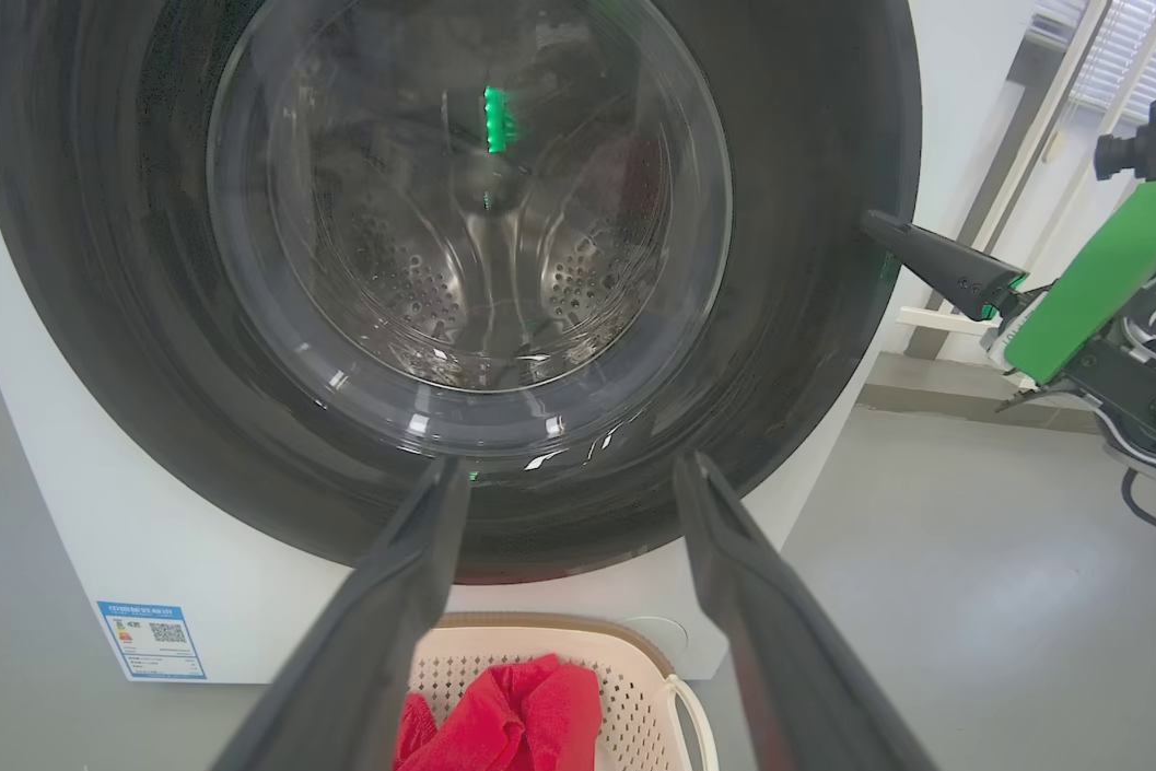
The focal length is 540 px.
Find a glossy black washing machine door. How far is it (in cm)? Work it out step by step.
Position in the image: (143, 273)
Edge pixels: (27, 291), (890, 291)
Size in pixels = 890 - 27 = 863 px
Actual size ≈ 46.5 cm
Depth = focal length · actual size / size in pixels = 540 · 46.5 / 863 = 29.1 cm
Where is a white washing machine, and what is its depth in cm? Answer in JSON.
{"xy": [149, 540], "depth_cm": 38.9}
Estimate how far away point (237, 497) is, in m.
0.336
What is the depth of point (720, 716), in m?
0.560
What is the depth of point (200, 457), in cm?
31.9
